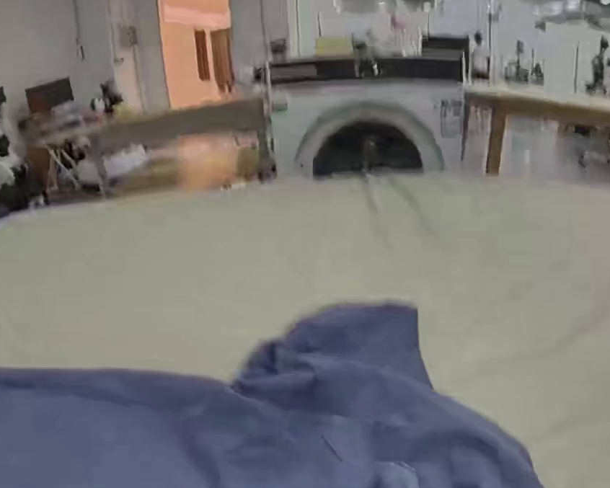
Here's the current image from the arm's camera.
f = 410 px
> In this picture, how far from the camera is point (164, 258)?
0.583 meters
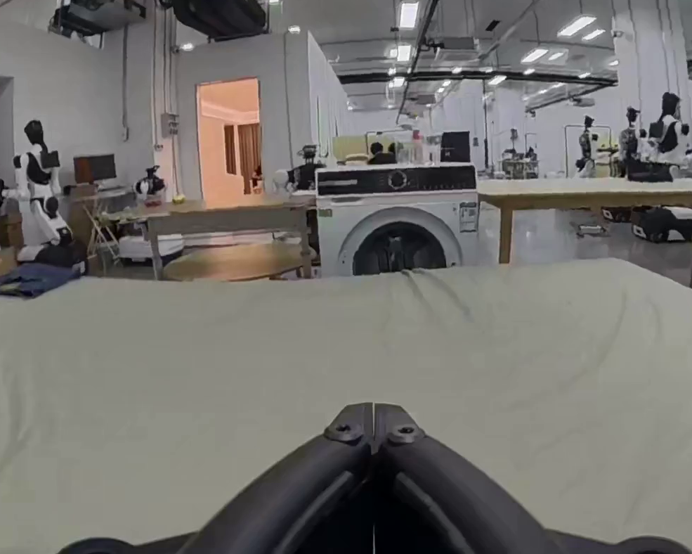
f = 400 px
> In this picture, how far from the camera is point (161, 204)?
1.840 meters
